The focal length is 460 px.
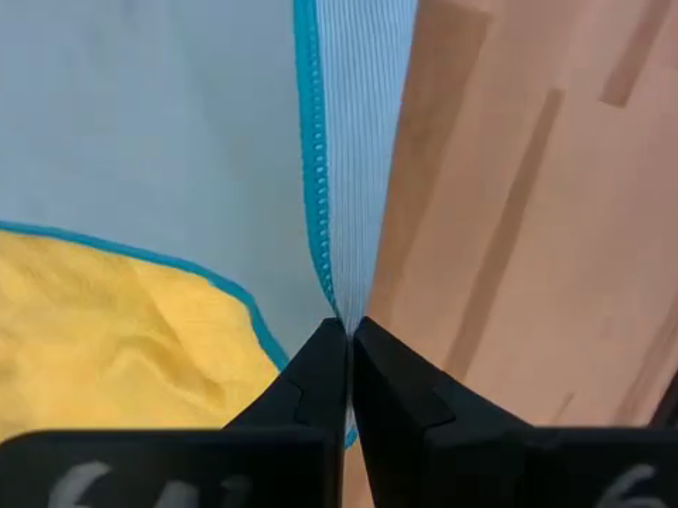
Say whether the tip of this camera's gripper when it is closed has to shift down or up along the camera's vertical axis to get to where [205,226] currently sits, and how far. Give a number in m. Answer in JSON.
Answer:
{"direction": "up", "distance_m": 0.037}

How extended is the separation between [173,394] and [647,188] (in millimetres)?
305

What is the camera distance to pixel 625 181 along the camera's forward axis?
10.84 inches

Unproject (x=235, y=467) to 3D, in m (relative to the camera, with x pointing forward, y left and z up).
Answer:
(0.034, 0.008, -0.017)

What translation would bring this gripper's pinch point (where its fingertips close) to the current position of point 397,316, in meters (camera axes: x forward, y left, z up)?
(0.181, -0.035, -0.019)

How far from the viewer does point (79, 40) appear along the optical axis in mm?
246

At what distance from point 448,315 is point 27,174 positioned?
27.2 centimetres

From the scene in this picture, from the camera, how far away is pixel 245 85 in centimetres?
25.5

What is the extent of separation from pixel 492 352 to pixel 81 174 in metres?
0.277

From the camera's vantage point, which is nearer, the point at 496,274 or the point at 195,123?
the point at 195,123

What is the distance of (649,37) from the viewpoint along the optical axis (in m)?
0.258

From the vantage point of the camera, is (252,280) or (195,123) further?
(252,280)

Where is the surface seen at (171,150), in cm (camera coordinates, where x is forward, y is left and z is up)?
(26.0, 9.8, 6.1)

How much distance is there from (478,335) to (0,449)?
0.943ft

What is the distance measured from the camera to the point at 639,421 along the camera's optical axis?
312mm

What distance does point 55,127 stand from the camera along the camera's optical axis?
0.256 m

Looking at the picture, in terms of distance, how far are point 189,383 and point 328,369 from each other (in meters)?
0.221

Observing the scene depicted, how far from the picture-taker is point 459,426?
59mm

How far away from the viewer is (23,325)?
279 millimetres

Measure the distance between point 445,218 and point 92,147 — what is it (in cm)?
21.3

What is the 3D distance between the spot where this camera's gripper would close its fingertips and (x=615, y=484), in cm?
7.5

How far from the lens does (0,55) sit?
24.6cm

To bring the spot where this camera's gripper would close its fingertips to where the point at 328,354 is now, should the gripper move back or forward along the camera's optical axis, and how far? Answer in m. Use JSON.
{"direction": "back", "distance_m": 0.027}

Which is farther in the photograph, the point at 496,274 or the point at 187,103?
the point at 496,274

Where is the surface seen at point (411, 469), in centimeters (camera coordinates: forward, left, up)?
(6.4, -1.0, -3.0)
